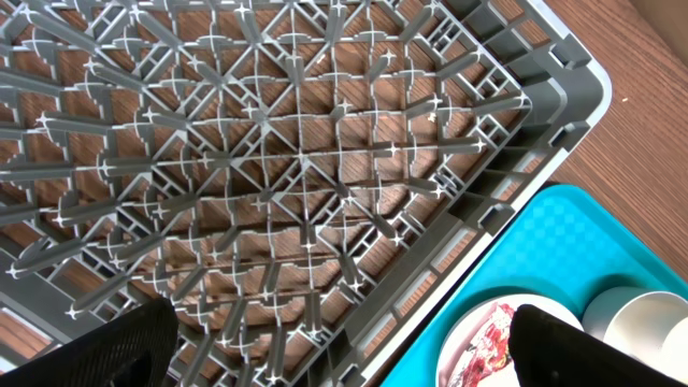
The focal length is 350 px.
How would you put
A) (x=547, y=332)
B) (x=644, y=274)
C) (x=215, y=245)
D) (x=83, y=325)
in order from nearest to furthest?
(x=547, y=332) < (x=215, y=245) < (x=83, y=325) < (x=644, y=274)

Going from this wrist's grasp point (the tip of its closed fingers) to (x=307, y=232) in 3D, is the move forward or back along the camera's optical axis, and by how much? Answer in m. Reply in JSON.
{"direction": "forward", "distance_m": 0.253}

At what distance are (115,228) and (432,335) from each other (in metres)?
0.362

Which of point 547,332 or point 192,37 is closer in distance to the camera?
point 547,332

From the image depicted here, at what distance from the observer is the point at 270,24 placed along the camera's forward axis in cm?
34.0

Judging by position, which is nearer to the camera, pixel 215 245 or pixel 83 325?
pixel 215 245

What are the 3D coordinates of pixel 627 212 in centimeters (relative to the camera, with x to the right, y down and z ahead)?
(34.3, 2.1, 41.9)

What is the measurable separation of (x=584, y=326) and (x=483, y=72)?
0.323 m

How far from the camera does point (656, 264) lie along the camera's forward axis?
41.6 cm

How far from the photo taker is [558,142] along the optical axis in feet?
1.017

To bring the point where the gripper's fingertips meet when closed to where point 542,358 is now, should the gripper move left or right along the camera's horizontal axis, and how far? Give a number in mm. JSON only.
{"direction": "right", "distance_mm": 47}

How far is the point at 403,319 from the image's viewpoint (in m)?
0.293

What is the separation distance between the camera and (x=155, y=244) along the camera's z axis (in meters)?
0.339

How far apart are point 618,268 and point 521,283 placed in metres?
0.127

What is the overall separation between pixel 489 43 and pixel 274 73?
0.222 meters

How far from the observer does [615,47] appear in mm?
397

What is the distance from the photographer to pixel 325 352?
0.384 meters

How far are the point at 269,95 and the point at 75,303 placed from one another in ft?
0.850

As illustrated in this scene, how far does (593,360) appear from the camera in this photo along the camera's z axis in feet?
0.214

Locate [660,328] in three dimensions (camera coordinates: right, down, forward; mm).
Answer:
(311, 131, 341)

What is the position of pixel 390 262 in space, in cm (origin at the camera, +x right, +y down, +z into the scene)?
(5.0, 7.4, 38.1)

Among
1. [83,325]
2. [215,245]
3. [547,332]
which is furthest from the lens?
[83,325]

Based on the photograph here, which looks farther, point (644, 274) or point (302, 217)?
point (644, 274)

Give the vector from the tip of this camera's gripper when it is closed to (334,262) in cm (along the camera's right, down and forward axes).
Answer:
(-1.0, 3.9, 28.2)

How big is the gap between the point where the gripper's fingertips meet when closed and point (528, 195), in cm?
25.6

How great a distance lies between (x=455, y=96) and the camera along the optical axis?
1.222ft

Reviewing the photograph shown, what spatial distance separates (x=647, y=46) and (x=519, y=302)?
0.331m
